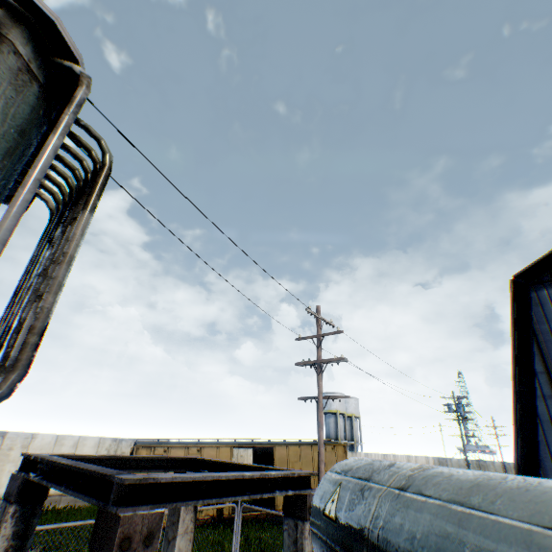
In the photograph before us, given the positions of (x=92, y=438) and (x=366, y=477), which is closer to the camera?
(x=366, y=477)

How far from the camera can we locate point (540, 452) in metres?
12.1

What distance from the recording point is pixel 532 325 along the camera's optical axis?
45.6 feet

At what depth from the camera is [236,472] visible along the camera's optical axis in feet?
9.57

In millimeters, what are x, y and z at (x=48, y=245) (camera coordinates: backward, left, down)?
(-3021, 2309, -308)

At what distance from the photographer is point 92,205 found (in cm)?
263

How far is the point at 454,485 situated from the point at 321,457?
37.8 ft

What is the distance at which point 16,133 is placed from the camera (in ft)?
6.74

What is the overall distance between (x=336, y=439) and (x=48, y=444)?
4564 centimetres

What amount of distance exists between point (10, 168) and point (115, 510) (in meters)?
2.41

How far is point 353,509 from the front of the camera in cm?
161

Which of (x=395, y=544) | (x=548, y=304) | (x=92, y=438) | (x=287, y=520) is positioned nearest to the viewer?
(x=395, y=544)

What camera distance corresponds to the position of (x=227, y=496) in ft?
8.66

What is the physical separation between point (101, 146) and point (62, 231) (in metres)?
0.89

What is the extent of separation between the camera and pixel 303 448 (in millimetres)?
18721

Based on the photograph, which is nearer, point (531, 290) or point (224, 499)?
point (224, 499)

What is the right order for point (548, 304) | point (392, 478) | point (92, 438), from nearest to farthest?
1. point (392, 478)
2. point (548, 304)
3. point (92, 438)

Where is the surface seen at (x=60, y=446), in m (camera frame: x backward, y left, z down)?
(-16.81, 12.28, 9.69)

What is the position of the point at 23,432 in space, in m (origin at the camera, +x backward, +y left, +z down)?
(-15.74, 13.49, 8.34)

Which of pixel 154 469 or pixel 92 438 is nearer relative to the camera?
pixel 154 469

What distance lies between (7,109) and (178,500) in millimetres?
3040

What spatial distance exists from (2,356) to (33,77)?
2139 millimetres

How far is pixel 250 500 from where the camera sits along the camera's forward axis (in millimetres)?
22555
